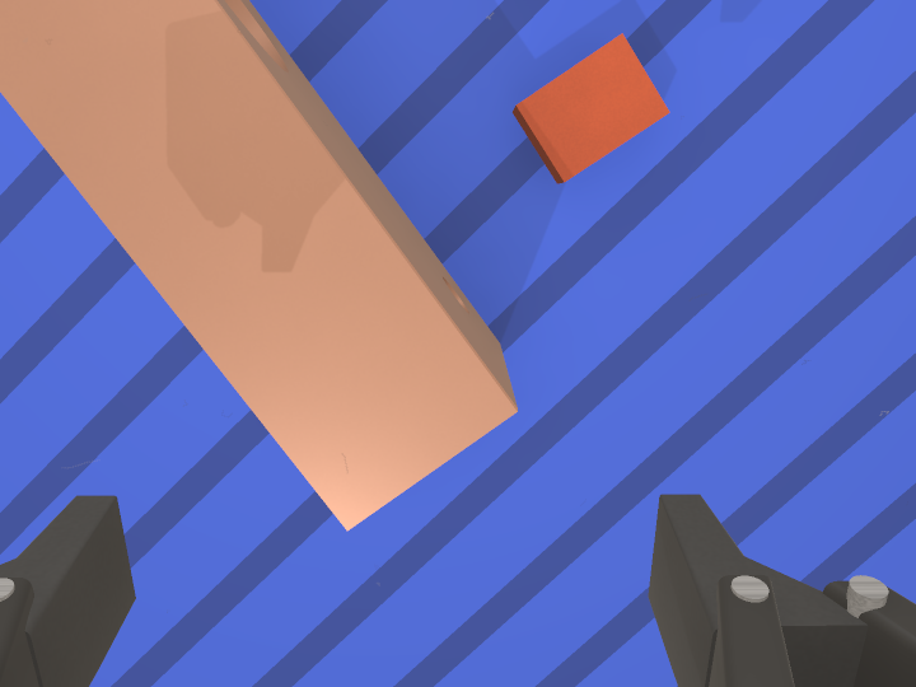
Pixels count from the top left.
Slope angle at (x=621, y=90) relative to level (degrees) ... 0 degrees
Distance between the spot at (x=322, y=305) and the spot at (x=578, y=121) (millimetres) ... 111 millimeters
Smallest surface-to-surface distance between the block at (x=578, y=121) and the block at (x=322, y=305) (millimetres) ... 47 millimeters
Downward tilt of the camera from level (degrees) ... 80 degrees
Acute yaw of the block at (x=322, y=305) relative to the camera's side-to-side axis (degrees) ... 54 degrees
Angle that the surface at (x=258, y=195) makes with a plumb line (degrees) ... 90 degrees
